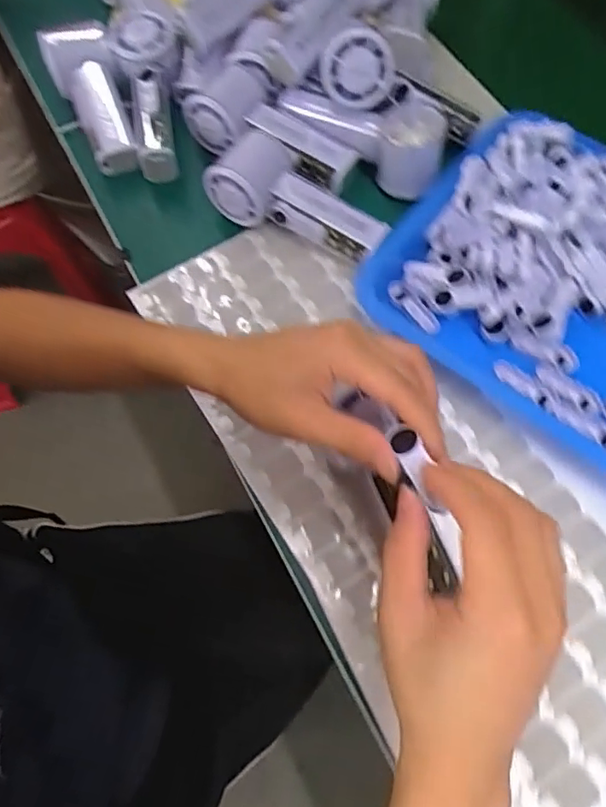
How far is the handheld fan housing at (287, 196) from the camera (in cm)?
48.6
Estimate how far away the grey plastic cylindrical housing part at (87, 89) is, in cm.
52.6
